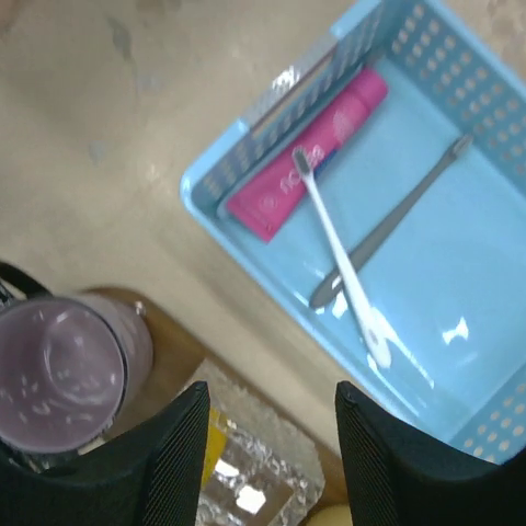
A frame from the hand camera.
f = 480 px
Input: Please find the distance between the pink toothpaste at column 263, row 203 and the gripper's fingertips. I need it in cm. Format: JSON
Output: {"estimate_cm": 23.6}
